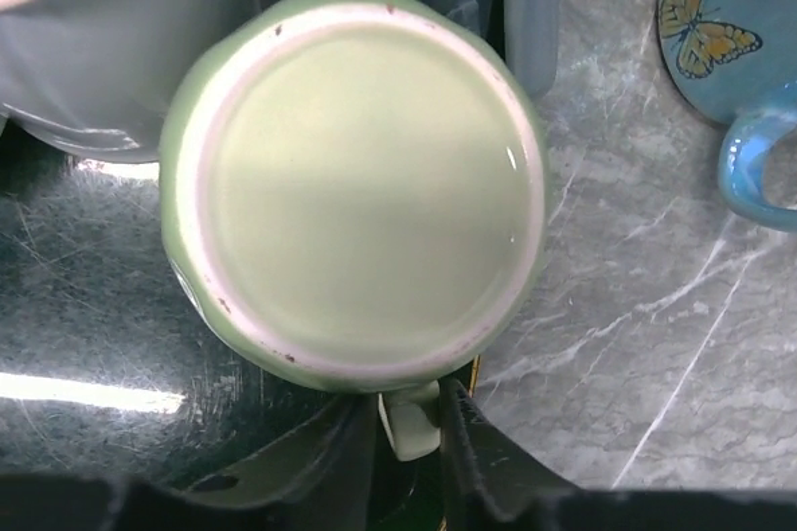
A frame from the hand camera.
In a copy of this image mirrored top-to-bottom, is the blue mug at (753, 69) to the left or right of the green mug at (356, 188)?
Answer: right
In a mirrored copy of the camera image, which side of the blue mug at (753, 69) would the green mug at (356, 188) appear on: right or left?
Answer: right
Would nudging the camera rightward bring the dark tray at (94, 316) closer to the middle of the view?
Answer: no
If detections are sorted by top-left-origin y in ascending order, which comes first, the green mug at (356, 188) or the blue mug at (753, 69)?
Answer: the blue mug
